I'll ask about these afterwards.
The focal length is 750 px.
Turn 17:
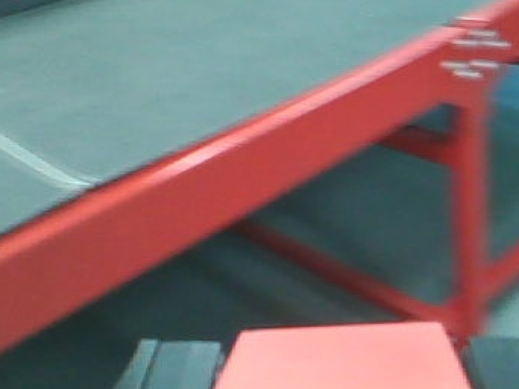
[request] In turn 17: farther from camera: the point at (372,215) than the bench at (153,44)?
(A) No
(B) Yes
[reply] B
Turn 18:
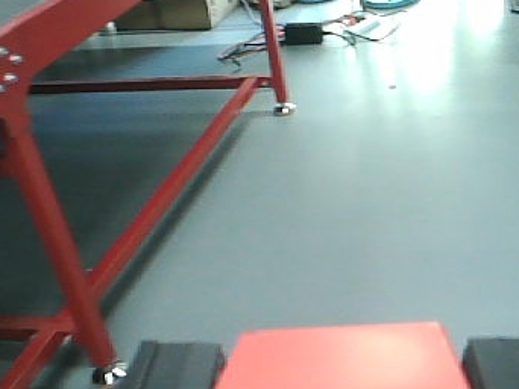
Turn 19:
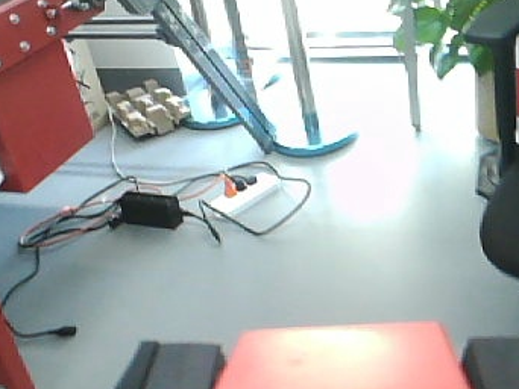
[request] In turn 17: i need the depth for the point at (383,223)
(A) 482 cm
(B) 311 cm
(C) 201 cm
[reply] C
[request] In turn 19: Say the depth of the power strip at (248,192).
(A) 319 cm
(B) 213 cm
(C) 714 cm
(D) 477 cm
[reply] B
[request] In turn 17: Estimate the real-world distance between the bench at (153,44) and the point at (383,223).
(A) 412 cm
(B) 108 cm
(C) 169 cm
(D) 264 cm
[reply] B
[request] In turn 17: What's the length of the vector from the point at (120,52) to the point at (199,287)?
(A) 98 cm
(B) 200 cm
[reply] A
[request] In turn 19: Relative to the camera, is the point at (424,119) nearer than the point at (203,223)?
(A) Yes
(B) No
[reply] B
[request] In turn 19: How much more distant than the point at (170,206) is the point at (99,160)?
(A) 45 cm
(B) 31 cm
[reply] A
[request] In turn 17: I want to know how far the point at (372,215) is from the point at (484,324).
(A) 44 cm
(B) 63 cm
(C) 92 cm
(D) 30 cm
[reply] B
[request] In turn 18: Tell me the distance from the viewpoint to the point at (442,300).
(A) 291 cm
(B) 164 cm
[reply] B
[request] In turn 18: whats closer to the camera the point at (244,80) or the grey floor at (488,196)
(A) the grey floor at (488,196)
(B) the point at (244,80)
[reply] A
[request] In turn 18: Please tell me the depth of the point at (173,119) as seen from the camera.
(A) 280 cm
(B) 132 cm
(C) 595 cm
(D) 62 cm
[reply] A
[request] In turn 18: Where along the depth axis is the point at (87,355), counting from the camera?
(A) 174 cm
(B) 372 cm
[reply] A
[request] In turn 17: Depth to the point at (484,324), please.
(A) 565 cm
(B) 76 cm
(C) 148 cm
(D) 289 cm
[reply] C
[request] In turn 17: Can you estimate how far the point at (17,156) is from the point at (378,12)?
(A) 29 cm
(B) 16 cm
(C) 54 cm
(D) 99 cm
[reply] C
